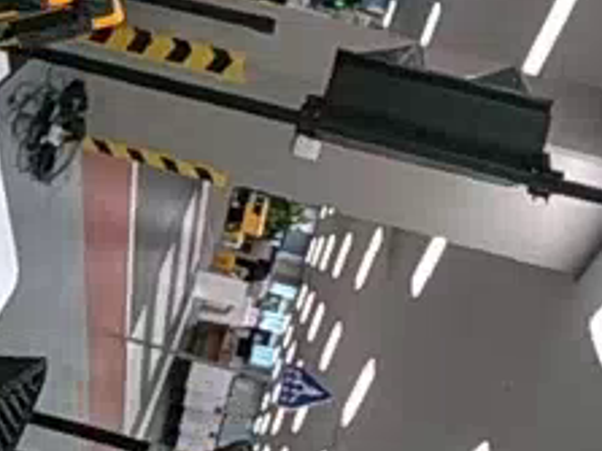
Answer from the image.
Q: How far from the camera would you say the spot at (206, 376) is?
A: 8.81 m
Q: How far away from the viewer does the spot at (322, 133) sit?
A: 1.89 m
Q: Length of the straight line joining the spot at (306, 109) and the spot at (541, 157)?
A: 0.77 m
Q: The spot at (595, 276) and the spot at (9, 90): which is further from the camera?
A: The spot at (595, 276)
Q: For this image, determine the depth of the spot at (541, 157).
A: 1.91 m
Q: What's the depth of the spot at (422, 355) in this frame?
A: 5.24 m
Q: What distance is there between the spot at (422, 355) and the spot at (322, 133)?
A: 3.76 m
